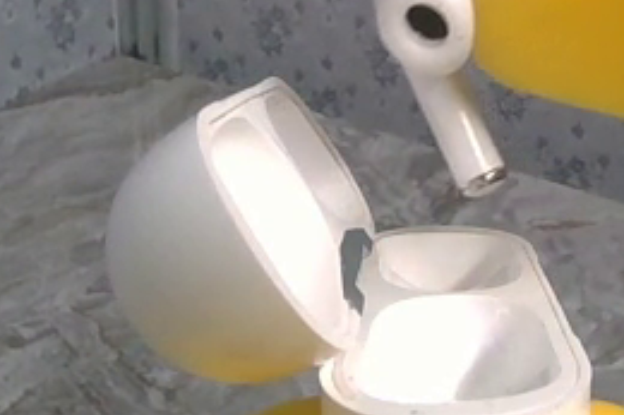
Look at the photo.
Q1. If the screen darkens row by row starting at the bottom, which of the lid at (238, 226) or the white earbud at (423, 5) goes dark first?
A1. The lid

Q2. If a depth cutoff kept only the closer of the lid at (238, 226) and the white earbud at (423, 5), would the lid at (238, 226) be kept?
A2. Yes

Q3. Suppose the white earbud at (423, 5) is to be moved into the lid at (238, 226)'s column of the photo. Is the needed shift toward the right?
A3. No

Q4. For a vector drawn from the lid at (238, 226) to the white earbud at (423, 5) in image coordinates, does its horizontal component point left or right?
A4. Right

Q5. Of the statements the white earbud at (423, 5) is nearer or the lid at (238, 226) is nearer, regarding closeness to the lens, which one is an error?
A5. The white earbud is nearer

